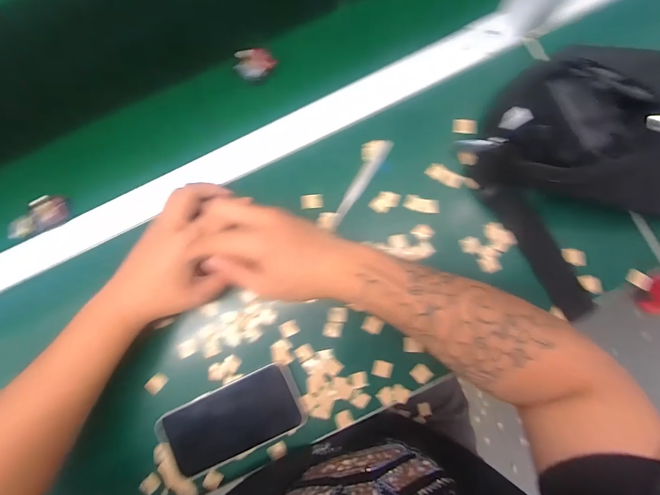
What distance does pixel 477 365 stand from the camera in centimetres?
27.6

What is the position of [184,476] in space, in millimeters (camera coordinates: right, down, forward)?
(-154, 242, 337)

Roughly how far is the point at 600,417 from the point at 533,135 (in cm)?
24.7

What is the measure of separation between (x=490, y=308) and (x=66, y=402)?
385 millimetres

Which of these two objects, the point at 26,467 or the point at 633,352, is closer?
the point at 26,467

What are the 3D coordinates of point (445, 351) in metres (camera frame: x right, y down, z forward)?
(0.102, 0.093, 0.283)

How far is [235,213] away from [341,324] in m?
0.164

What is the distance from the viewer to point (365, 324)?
346 mm

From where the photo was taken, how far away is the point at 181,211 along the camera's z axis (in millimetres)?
315

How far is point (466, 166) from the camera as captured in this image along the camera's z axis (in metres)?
0.365

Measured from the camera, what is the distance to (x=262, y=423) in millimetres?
341

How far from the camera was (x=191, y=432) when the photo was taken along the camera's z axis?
13.43 inches

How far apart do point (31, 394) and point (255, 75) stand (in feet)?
1.254

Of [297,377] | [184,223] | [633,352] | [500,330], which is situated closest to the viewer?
[500,330]

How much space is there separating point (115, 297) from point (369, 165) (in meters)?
0.291

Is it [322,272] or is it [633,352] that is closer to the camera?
[322,272]

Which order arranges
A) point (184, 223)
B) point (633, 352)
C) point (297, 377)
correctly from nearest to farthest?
point (184, 223)
point (297, 377)
point (633, 352)

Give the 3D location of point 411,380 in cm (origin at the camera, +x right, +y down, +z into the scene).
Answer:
(8.6, 14.2, 34.0)

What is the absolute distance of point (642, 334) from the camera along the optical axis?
3.339 ft

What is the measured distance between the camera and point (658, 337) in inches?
38.30

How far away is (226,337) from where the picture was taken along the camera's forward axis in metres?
0.349

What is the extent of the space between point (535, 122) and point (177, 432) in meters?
0.477

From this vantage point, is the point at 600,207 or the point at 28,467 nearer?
the point at 28,467
